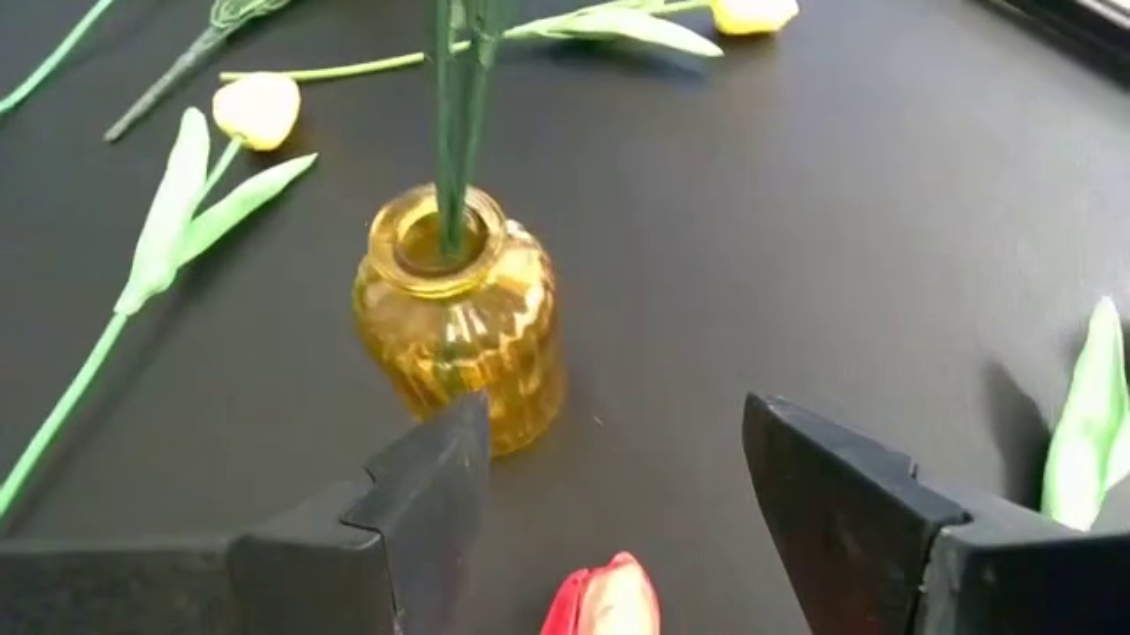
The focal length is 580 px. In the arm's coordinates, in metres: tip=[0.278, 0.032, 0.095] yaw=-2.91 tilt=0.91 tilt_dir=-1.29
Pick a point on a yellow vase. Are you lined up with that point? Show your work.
Yellow vase: pixel (456, 314)
Spot straight below the gripper: (624, 535)
Offset right in the image ≈ -0.043 m
Offset up in the image ≈ 0.038 m
Image right, in the arm's axes = (cos(yaw), sin(yaw)) = (cos(-2.91), sin(-2.91)) = (-0.973, -0.230)
Image up, in the arm's axes = (-sin(yaw), cos(yaw)) = (0.230, -0.973)
Move = offset right * image right + offset up * image up = -0.043 * (-0.973, -0.230) + 0.038 * (0.230, -0.973) = (0.051, -0.027) m
Target = tip + move = (0.278, 0.032) + (0.051, -0.027) = (0.329, 0.005) m
Distance to move = sqrt(0.051^2 + (-0.027)^2) = 0.058 m
Lined up (within 0.02 m)? 0.058 >= 0.02, so no
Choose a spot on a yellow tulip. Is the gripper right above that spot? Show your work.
Yellow tulip: pixel (256, 104)
Spot straight below the gripper: (624, 535)
Offset right in the image ≈ -0.179 m
Offset up in the image ≈ 0.200 m
Image right, in the arm's axes = (cos(yaw), sin(yaw)) = (cos(-2.91), sin(-2.91)) = (-0.973, -0.230)
Image up, in the arm's axes = (-sin(yaw), cos(yaw)) = (0.230, -0.973)
Move = offset right * image right + offset up * image up = -0.179 * (-0.973, -0.230) + 0.200 * (0.230, -0.973) = (0.220, -0.153) m
Target = tip + move = (0.278, 0.032) + (0.220, -0.153) = (0.498, -0.121) m
Distance to move = sqrt(0.220^2 + (-0.153)^2) = 0.268 m
Lined up (within 0.02 m)? 0.268 >= 0.02, so no
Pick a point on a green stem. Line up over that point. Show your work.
Green stem: pixel (331, 71)
Spot straight below the gripper: (624, 535)
Offset right in the image ≈ -0.163 m
Offset up in the image ≈ 0.256 m
Image right, in the arm's axes = (cos(yaw), sin(yaw)) = (cos(-2.91), sin(-2.91)) = (-0.973, -0.230)
Image up, in the arm's axes = (-sin(yaw), cos(yaw)) = (0.230, -0.973)
Move = offset right * image right + offset up * image up = -0.163 * (-0.973, -0.230) + 0.256 * (0.230, -0.973) = (0.217, -0.212) m
Target = tip + move = (0.278, 0.032) + (0.217, -0.212) = (0.495, -0.180) m
Distance to move = sqrt(0.217^2 + (-0.212)^2) = 0.303 m
Lined up already (within 0.02 m)? 0.303 >= 0.02, so no
